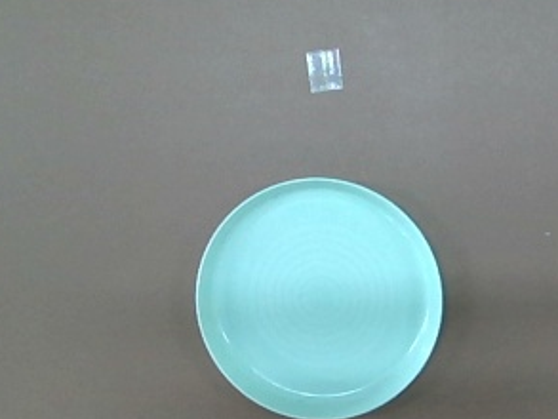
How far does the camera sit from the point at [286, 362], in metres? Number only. 0.572
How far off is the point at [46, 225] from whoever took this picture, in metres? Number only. 0.597
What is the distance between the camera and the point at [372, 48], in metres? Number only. 0.547
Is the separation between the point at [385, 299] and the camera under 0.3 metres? No.
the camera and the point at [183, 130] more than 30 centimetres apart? Yes.
